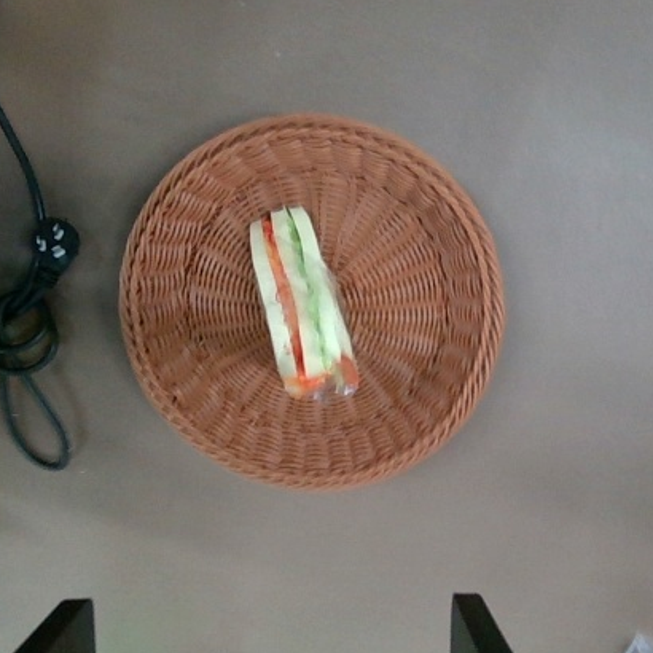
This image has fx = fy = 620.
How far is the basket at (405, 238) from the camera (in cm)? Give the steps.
Physical size: about 29.4 cm
Opposite edges: (130, 241), (492, 362)
Size in pixels = sqrt((492 - 130)^2 + (362 - 241)^2) = 382 px
Distance = focal length * physical size / size in pixels = 620 * 29.4 / 382 = 47.7 cm
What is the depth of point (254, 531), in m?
0.587
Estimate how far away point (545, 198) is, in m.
0.502
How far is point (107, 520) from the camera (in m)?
0.584
